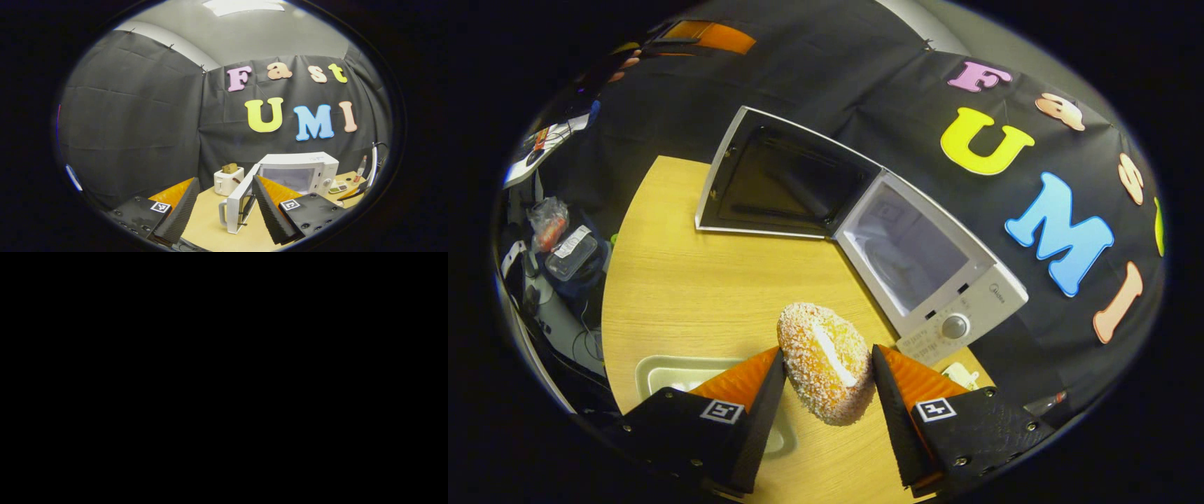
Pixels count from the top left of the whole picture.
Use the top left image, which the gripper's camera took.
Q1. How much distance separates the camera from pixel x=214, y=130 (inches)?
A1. I'd estimate 43.4 inches.

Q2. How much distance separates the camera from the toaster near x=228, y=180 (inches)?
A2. I'd estimate 23.1 inches.

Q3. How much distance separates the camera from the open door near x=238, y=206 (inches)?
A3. I'd estimate 9.1 inches.

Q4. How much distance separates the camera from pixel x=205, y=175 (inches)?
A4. I'd estimate 43.0 inches.

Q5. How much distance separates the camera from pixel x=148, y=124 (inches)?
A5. I'd estimate 28.4 inches.

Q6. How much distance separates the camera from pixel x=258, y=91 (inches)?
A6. I'd estimate 39.7 inches.

